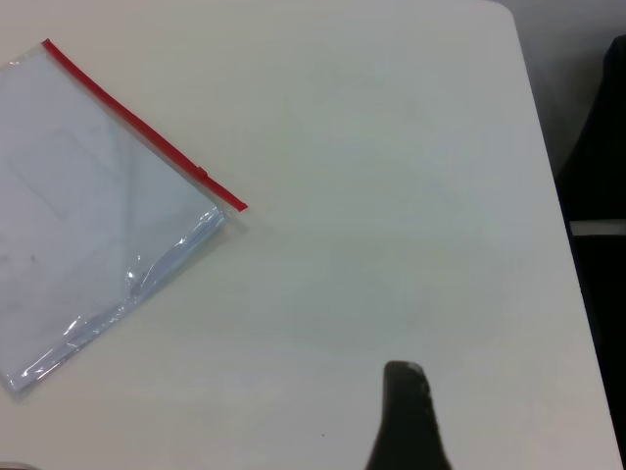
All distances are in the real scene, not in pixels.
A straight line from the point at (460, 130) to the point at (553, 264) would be 6 inches long.
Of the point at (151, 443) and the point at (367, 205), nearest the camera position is the point at (151, 443).
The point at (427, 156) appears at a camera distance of 24 inches.
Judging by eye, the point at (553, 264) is 22 inches from the camera.
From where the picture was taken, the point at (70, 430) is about 17 inches away.
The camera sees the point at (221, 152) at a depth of 23 inches.
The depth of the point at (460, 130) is 24 inches.
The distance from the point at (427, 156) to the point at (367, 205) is 3 inches.
